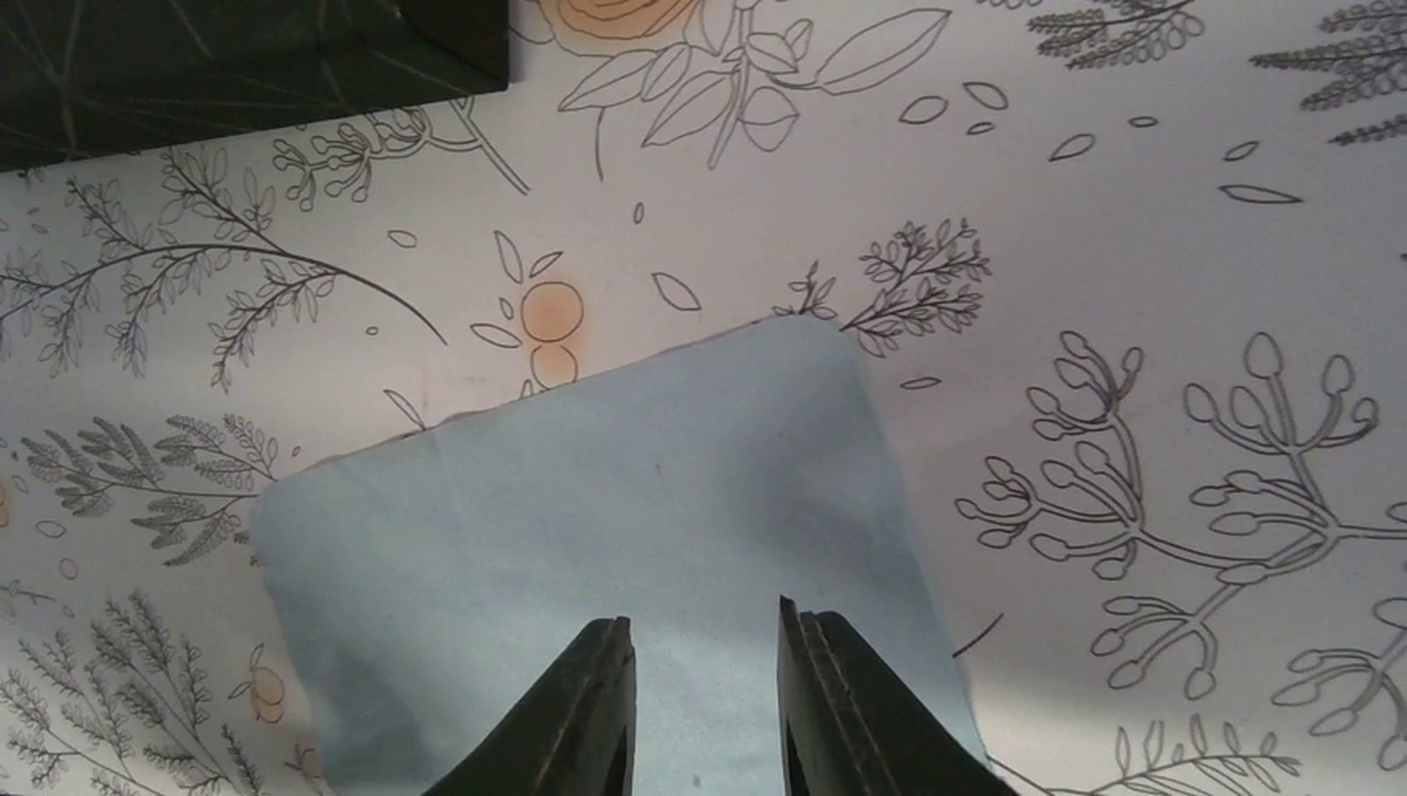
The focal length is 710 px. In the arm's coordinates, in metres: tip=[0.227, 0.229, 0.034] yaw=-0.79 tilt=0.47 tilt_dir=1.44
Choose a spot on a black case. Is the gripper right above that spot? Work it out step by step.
Black case: pixel (133, 73)
Going straight down, the gripper lands at: (771, 592)
Offset right in the image ≈ -0.099 m
Offset up in the image ≈ 0.089 m
Image right, in the arm's axes = (cos(yaw), sin(yaw)) = (cos(-0.79), sin(-0.79)) = (0.704, -0.710)
Image up, in the arm's axes = (-sin(yaw), cos(yaw)) = (0.710, 0.704)
Move = offset right × image right + offset up × image up = -0.099 × (0.704, -0.710) + 0.089 × (0.710, 0.704) = (-0.007, 0.133) m
Goal = tip + move = (0.227, 0.229) + (-0.007, 0.133) = (0.220, 0.362) m
Distance to move = √((-0.007)² + 0.133²) = 0.133 m
Lined up (within 0.02 m)? 0.133 ≥ 0.02, so no
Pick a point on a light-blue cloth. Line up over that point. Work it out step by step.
Light-blue cloth: pixel (671, 493)
Going straight down, the gripper lands at: (771, 592)
Offset right in the image ≈ -0.018 m
Offset up in the image ≈ 0.016 m
Image right, in the arm's axes = (cos(yaw), sin(yaw)) = (cos(-0.79), sin(-0.79)) = (0.704, -0.710)
Image up, in the arm's axes = (-sin(yaw), cos(yaw)) = (0.710, 0.704)
Move = offset right × image right + offset up × image up = -0.018 × (0.704, -0.710) + 0.016 × (0.710, 0.704) = (-0.001, 0.024) m
Goal = tip + move = (0.227, 0.229) + (-0.001, 0.024) = (0.226, 0.253) m
Distance to move = √((-0.001)² + 0.024²) = 0.024 m
Lined up already (within 0.02 m)? 0.024 ≥ 0.02, so no
